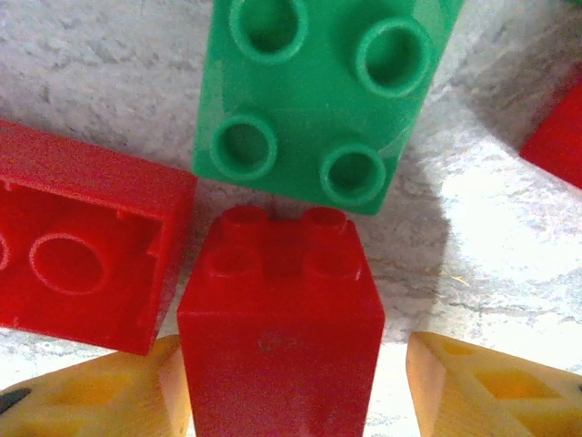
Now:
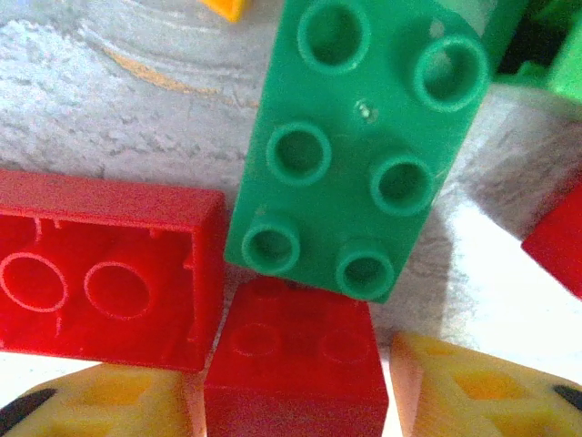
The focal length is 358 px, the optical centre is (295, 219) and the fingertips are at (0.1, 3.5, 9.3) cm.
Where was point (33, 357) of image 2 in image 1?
out of view
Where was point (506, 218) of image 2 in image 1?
[502, 126]
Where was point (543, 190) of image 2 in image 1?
[542, 92]
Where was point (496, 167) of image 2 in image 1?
[493, 66]
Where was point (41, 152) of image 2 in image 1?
out of view
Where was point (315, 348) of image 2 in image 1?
[300, 269]
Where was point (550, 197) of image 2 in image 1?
[549, 99]
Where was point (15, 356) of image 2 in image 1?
out of view
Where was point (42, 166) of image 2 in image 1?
out of view
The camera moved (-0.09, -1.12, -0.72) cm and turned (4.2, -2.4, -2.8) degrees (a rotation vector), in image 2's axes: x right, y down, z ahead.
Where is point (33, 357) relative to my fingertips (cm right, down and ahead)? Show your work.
Same point in image 1: out of view, so can't triangulate
Estimated depth ≈ 10.1 cm
Right of the camera ≈ -7.5 cm
Down from the camera ≈ 4.0 cm
From the fingertips = (right, down, depth) - fingertips = (-7.5, 4.0, 10.1) - (0.1, 3.5, 9.3) = (-7.6, 0.5, 0.8) cm
Between the fingers? no
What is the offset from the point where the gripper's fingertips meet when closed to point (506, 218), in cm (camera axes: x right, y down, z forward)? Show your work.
Same point in image 1: (502, 126)
Lens distortion: small
Without the rotation = (502, 126) rotated by (-4.2, 2.4, 2.8) degrees = (523, 162)
Shift in y = 162 - 218 = -56 px
Pixels from centre = 162 - 219 = -57 px
Depth = (focal length × move down - pixels from centre × move ahead) / shift = (358 × (-1.12) - (-57) × (-0.72)) / (-56) = (-400.96 - 41.04) / (-56) = -442 / (-56) = 7.9 cm
Right of the camera = (x - centre x) × depth / focal length = (506 - 295) × 7.9 / 358 = 4.7 cm
Down from the camera = (y - centre y) × depth / focal length = (218 - 219) × 7.9 / 358 = 0.0 cm
From the fingertips = (right, down, depth) - fingertips = (4.7, 0.0, 7.9) - (0.1, 3.5, 9.3) = (4.6, -3.5, -1.4) cm
Between the fingers? no
